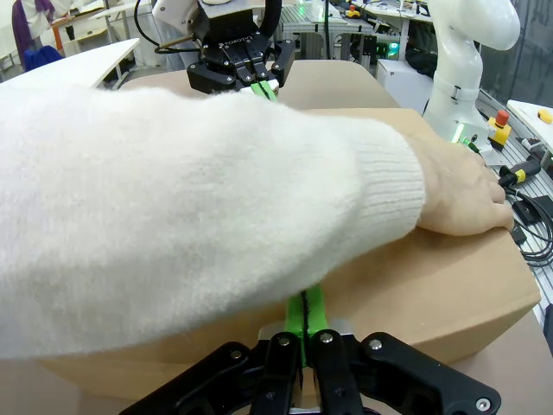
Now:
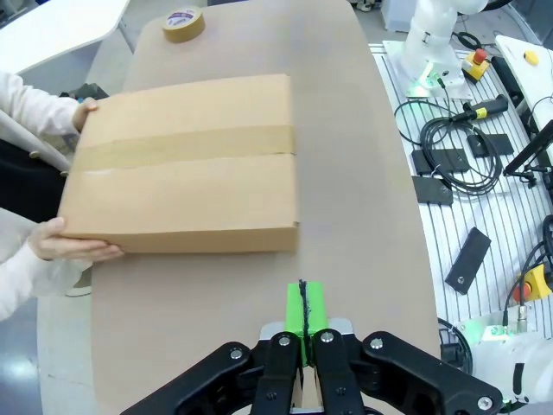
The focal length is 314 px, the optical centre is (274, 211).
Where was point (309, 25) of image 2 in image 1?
[322, 83]
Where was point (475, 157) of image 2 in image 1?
[527, 225]
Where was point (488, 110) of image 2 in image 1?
[526, 171]
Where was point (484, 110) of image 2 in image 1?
[522, 171]
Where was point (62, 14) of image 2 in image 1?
[44, 78]
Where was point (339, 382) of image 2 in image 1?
on the gripper
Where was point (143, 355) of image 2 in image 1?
out of view
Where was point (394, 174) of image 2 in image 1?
hidden
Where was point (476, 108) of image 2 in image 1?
[514, 171]
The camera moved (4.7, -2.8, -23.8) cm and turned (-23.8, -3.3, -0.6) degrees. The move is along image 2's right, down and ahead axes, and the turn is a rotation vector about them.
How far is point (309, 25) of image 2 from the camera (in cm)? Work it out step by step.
Same point in image 1: (322, 83)
Lens distortion: too large to triangulate
Estimated depth ≈ 68.8 cm
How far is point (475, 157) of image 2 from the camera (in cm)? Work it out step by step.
Same point in image 1: (527, 225)
Lens distortion: too large to triangulate
Estimated depth ≈ 69.4 cm
